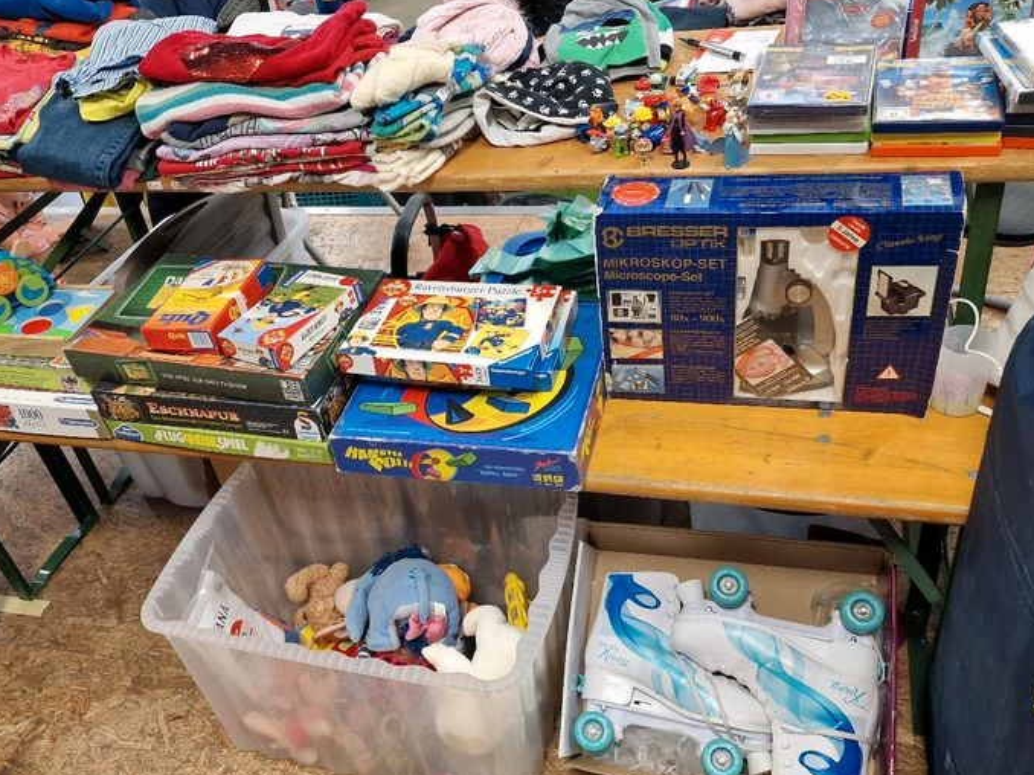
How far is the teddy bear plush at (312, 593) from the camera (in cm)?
230.1
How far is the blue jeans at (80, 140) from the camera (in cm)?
201.0
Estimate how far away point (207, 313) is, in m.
1.877
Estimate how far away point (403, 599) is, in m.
2.131
